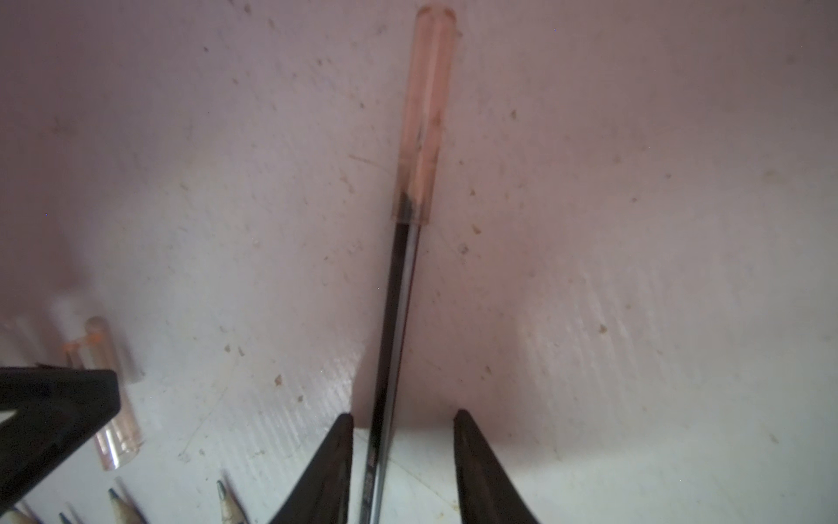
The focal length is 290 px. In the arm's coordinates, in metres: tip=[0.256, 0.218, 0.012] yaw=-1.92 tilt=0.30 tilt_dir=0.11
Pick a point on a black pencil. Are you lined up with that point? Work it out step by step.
Black pencil: at (395, 317)
Going straight down, the gripper lands at: (409, 417)
Gap right in the image ~ -0.004 m
Gap up in the image ~ 0.035 m
Image right, in the arm's axes = (cos(yaw), sin(yaw)) = (cos(-1.92), sin(-1.92)) = (-0.342, -0.940)
Image up, in the arm's axes = (-sin(yaw), cos(yaw)) = (0.940, -0.342)
Move = gap right * image right + gap up * image up = -0.004 * (-0.342, -0.940) + 0.035 * (0.940, -0.342) = (0.034, -0.008) m
New position = tip + move = (0.256, 0.218) + (0.034, -0.008) = (0.290, 0.210) m
Length of the move = sqrt(0.034**2 + (-0.008)**2) = 0.035 m
Lined up (within 0.02 m)? 0.035 >= 0.02, so no
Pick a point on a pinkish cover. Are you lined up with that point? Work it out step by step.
Pinkish cover: at (423, 114)
Going straight down, the gripper lands at: (409, 417)
Gap right in the image ~ 0.004 m
Gap up in the image ~ 0.090 m
Image right, in the arm's axes = (cos(yaw), sin(yaw)) = (cos(-1.92), sin(-1.92)) = (-0.342, -0.940)
Image up, in the arm's axes = (-sin(yaw), cos(yaw)) = (0.940, -0.342)
Move = gap right * image right + gap up * image up = 0.004 * (-0.342, -0.940) + 0.090 * (0.940, -0.342) = (0.083, -0.035) m
New position = tip + move = (0.256, 0.218) + (0.083, -0.035) = (0.339, 0.183) m
Length of the move = sqrt(0.083**2 + (-0.035)**2) = 0.090 m
Lined up (within 0.02 m)? 0.090 >= 0.02, so no
